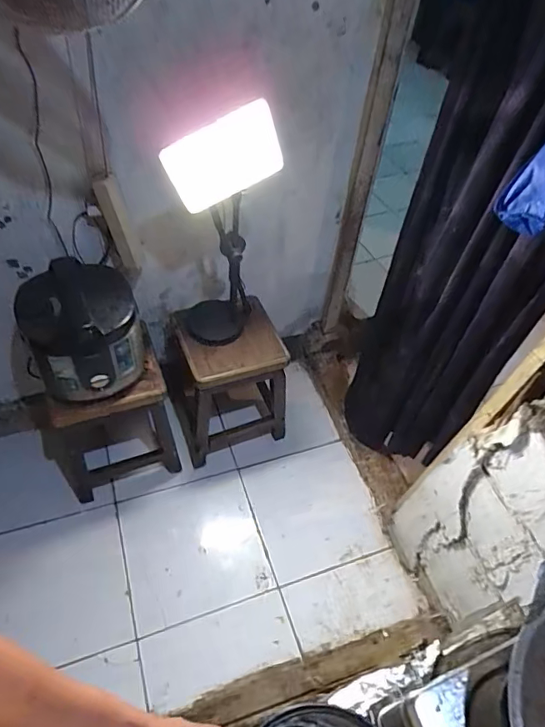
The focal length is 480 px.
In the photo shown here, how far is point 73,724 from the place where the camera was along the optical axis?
44.5 centimetres

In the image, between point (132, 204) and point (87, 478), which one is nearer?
point (132, 204)

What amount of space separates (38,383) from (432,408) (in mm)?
1223

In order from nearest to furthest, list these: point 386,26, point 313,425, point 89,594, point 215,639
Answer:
point 386,26 → point 215,639 → point 89,594 → point 313,425

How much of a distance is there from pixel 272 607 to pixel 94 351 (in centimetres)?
87.5

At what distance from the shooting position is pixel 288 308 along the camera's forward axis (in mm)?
1873

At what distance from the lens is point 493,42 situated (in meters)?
0.90

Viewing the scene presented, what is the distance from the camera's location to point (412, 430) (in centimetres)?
151.4

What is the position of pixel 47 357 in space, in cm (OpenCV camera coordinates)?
(-51.8, -1.4, 110.0)

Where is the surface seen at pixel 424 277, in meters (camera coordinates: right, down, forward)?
(0.399, -0.226, 1.252)

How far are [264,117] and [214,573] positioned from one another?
1.24m

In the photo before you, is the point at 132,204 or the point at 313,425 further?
the point at 313,425

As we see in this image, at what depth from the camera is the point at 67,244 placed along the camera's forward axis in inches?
51.20

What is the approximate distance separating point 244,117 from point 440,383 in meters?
0.85

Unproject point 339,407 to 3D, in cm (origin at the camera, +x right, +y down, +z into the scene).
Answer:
(27.1, 17.7, 192.9)

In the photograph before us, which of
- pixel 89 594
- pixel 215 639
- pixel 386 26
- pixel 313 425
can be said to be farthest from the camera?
pixel 313 425

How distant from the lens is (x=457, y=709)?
1.898ft

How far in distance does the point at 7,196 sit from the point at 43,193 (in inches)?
3.29

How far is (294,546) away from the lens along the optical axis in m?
1.50

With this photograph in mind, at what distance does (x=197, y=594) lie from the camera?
138.2 centimetres

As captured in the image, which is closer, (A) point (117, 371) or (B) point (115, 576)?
(A) point (117, 371)

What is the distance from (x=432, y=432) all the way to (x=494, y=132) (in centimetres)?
82.5

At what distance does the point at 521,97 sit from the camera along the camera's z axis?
83.6 centimetres
